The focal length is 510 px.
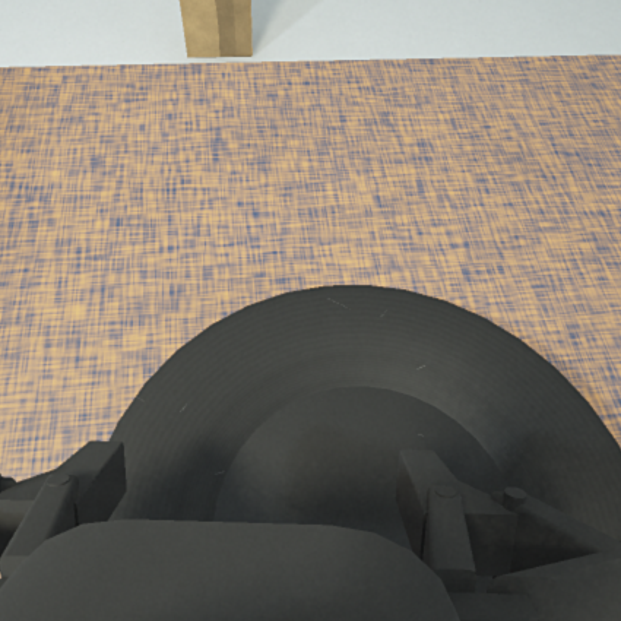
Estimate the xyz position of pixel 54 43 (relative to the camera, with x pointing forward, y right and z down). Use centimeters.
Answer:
(158.0, -77.7, -80.6)

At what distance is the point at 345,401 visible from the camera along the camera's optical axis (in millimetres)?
207

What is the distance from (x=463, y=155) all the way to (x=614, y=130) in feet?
0.318

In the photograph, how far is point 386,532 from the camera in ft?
0.599

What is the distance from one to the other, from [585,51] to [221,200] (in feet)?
6.333

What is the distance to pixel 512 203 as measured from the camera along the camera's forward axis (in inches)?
10.85

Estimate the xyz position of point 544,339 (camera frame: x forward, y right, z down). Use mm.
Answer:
(234, 105, 14)

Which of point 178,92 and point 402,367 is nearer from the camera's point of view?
point 402,367

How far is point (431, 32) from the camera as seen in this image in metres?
1.745

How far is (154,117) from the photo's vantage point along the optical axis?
0.288 metres

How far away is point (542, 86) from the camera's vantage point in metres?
0.327

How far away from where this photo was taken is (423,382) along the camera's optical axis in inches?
8.33

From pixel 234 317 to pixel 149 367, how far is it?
42mm

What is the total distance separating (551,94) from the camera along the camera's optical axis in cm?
32.4

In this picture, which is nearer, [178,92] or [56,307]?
[56,307]

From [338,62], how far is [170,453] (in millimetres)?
258
